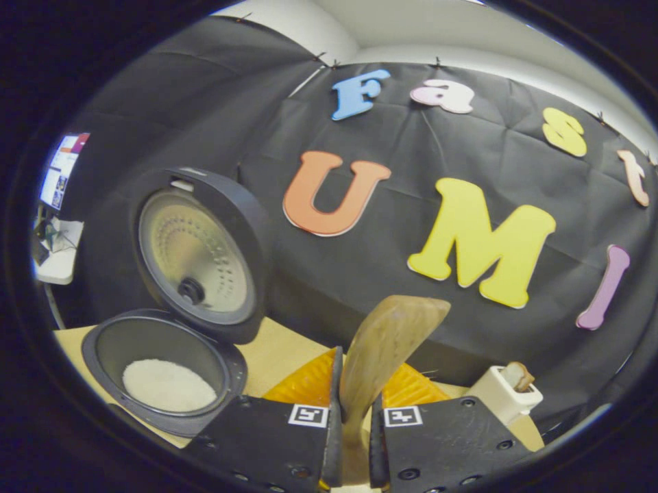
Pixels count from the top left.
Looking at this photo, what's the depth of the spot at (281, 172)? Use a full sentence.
Looking through the camera, the spot at (281, 172) is about 80.4 centimeters away.
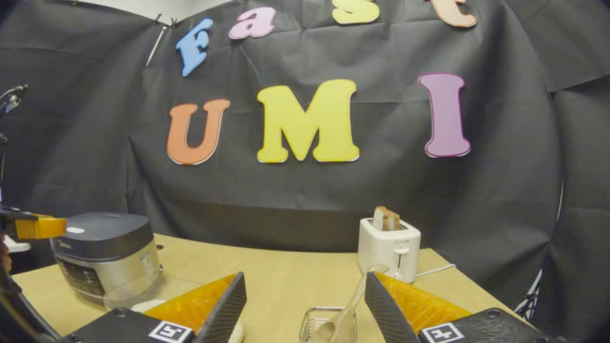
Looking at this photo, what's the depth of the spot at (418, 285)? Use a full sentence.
Looking through the camera, the spot at (418, 285) is about 48.9 centimeters away.
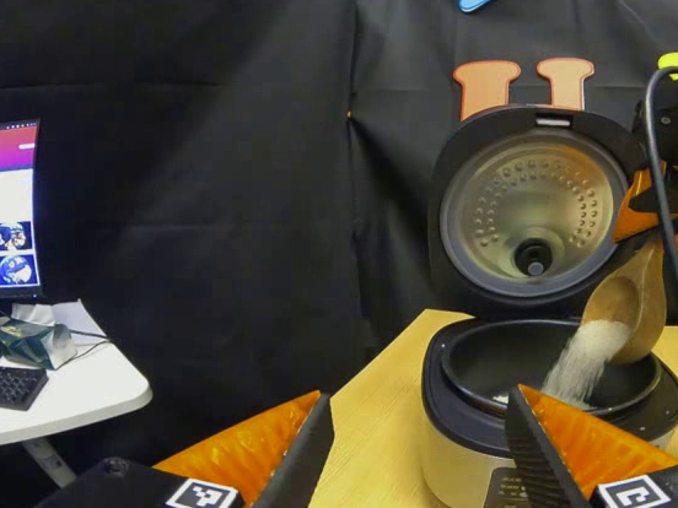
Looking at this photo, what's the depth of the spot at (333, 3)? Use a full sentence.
Looking through the camera, the spot at (333, 3) is about 82.0 centimeters away.
